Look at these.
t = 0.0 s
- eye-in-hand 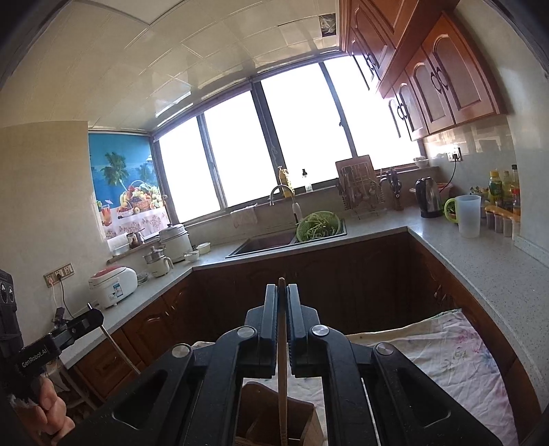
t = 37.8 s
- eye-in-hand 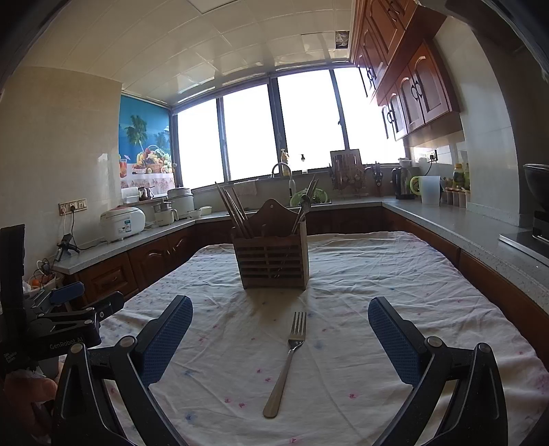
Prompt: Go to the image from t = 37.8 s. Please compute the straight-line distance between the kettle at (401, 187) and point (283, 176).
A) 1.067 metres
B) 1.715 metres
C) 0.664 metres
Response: A)

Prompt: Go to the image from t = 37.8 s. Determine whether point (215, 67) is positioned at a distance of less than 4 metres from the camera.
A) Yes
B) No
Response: A)

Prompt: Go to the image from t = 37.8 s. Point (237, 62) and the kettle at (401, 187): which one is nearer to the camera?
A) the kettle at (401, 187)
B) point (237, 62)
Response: A)

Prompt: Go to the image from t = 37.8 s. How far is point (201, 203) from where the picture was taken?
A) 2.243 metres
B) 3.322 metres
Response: A)

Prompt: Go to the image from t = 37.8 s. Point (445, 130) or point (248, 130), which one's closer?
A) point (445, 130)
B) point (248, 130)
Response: A)

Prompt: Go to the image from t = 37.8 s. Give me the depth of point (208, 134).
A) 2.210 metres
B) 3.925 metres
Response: A)

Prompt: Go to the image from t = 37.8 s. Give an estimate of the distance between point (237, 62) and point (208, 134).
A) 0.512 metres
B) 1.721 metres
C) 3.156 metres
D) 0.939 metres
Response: D)

